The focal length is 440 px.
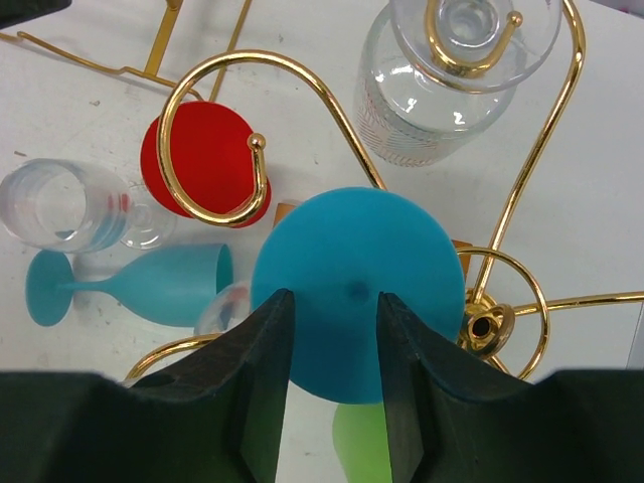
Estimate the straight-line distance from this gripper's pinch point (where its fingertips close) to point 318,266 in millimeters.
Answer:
11

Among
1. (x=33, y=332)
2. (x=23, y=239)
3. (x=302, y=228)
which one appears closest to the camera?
(x=302, y=228)

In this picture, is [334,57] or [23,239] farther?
[334,57]

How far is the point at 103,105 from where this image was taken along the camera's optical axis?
46.7 cm

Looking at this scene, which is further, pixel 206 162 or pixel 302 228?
pixel 206 162

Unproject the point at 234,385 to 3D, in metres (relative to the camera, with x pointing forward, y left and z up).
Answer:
(0.070, 0.014, -0.023)

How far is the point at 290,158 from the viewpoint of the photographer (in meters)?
0.48

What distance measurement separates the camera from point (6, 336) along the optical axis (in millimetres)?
463

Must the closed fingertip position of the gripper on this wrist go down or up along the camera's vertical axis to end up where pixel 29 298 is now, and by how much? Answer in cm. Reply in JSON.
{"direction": "down", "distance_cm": 3.2}

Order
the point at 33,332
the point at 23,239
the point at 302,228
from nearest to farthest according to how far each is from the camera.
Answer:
1. the point at 302,228
2. the point at 23,239
3. the point at 33,332

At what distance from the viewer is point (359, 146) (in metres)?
0.15

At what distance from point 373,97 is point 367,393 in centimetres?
12.1

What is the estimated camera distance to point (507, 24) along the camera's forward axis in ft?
0.47

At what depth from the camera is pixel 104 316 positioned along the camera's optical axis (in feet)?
1.53

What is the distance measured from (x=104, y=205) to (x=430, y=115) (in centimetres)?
24.3

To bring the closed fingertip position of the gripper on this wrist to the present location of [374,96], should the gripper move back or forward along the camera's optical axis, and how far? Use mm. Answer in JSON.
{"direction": "forward", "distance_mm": 35}

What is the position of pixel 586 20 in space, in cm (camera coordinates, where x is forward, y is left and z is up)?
(49.0, -30.9, 25.9)

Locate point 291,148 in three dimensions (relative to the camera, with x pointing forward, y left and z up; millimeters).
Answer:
(476, 32, 101)

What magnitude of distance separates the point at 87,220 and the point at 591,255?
0.51 meters

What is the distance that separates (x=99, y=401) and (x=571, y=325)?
555mm

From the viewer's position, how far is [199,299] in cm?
39.6

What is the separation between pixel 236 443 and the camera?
0.07 metres

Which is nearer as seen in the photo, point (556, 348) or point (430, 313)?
point (430, 313)

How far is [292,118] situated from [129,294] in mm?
243

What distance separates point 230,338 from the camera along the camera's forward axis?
98mm

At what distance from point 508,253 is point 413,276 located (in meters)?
0.38

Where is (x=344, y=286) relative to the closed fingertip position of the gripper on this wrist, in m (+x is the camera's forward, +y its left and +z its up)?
(0.002, -0.004, 0.003)
